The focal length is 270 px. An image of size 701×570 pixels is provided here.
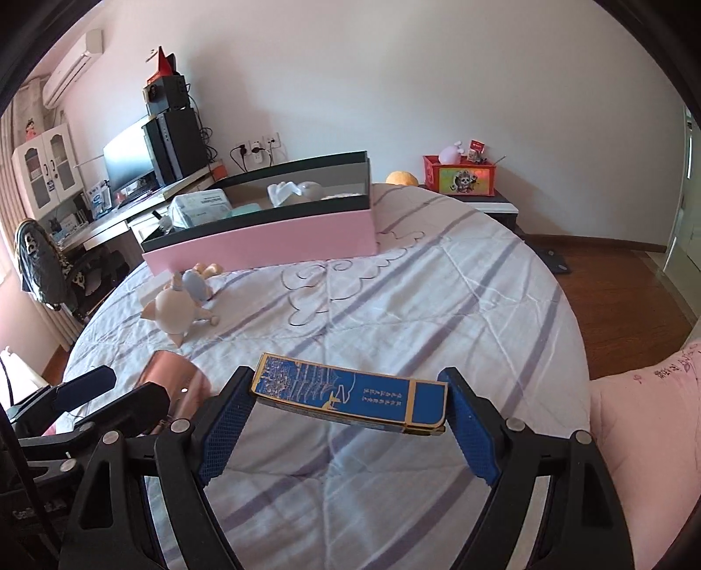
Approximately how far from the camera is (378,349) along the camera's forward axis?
164 mm

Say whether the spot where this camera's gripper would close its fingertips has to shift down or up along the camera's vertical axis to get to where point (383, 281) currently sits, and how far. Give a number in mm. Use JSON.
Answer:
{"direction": "up", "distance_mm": 51}

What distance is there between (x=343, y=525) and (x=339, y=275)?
0.19 metres

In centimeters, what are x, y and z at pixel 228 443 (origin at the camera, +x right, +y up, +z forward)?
(-4.1, -5.0, 7.9)

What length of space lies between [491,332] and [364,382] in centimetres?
10.3

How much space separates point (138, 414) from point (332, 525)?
97 millimetres

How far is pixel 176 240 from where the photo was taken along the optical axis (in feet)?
0.83

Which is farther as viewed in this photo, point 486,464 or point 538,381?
point 538,381

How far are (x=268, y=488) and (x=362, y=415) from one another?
2.66 inches

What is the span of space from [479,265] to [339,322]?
12.8cm

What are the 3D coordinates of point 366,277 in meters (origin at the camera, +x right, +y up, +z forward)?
(0.017, 0.019, 0.222)

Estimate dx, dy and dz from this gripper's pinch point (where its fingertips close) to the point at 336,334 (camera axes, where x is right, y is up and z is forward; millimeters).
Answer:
(-7, 14, 51)

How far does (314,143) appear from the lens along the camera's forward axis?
1219mm

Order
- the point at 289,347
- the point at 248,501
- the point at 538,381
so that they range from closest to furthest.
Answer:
the point at 248,501 < the point at 538,381 < the point at 289,347

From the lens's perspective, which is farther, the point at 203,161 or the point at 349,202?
the point at 203,161

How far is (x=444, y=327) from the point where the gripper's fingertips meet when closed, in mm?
76

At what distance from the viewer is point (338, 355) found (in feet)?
0.55

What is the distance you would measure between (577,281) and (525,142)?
2.745 feet

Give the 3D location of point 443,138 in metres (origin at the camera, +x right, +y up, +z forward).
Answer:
(0.503, 0.831, 1.144)

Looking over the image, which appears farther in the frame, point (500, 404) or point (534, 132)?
point (534, 132)

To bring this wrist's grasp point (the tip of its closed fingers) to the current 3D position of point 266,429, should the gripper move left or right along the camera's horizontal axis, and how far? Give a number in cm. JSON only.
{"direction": "left", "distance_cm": 4.4}

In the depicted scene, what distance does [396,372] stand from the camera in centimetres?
14.9

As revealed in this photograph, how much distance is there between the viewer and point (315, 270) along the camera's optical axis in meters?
0.24

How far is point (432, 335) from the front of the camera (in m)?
0.16

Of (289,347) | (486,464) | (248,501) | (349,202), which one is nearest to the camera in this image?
(486,464)

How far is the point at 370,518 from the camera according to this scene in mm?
89

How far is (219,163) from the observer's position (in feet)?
4.12
